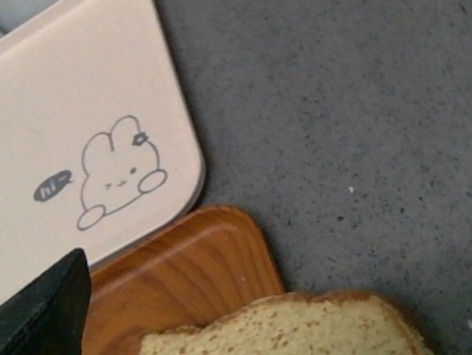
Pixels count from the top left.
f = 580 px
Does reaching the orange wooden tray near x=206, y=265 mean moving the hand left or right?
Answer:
Left.
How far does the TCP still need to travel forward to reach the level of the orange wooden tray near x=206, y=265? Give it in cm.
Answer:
~15.5 centimetres.
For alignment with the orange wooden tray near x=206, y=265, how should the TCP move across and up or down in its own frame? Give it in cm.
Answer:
4.1 centimetres left, then 14.5 centimetres down.
